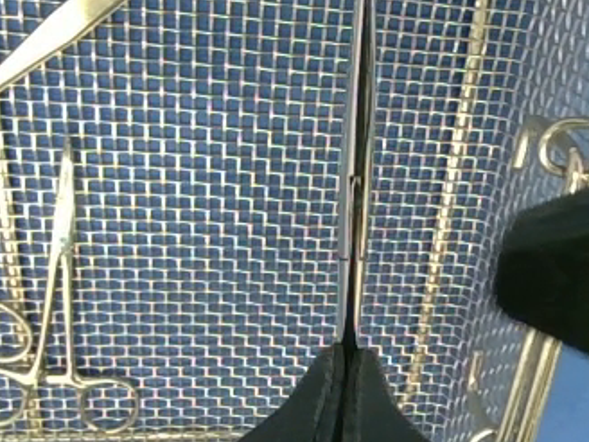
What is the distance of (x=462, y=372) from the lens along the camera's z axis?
27.9 centimetres

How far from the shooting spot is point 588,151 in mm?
187

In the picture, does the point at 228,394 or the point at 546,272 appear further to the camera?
the point at 228,394

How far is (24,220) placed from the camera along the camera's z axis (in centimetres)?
25.5

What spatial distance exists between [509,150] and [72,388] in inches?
7.50

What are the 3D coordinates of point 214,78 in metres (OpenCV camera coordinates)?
(-0.025, -0.046, 0.237)

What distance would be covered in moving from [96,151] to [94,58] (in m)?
0.030

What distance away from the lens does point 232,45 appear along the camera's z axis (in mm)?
233

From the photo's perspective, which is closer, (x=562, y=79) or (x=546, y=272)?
(x=546, y=272)

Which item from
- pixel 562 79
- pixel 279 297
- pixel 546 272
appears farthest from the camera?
pixel 279 297

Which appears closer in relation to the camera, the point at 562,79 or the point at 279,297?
the point at 562,79

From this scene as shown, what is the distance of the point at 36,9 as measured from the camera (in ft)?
0.737

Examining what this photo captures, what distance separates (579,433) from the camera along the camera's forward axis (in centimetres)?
32.0

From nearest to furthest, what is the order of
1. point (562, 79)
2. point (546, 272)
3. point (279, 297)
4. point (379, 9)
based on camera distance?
point (546, 272)
point (562, 79)
point (379, 9)
point (279, 297)

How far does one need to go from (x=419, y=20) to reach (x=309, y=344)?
0.131 m

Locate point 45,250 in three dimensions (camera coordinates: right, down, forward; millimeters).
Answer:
(-86, 11, 258)

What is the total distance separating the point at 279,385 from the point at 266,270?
55mm

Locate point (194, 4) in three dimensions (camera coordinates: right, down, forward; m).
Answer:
(-0.030, -0.066, 0.226)

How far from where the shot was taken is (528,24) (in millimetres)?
229

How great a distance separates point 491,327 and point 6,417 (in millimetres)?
193

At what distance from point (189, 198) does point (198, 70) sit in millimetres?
44

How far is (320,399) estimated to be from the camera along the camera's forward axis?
109mm

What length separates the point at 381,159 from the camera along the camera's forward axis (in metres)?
0.252
